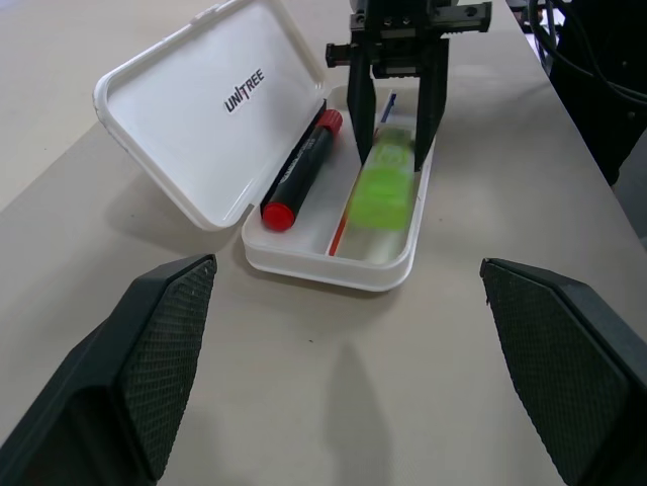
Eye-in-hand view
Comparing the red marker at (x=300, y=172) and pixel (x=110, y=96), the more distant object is the red marker at (x=300, y=172).
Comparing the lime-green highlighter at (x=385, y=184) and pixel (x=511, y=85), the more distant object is pixel (x=511, y=85).
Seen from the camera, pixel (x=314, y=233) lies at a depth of 22.0 centimeters.
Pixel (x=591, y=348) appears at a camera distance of 6.3 centimeters.
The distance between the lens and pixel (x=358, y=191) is 21.0 centimeters.
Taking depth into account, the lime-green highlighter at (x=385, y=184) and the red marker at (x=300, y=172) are 5.2 centimeters apart.
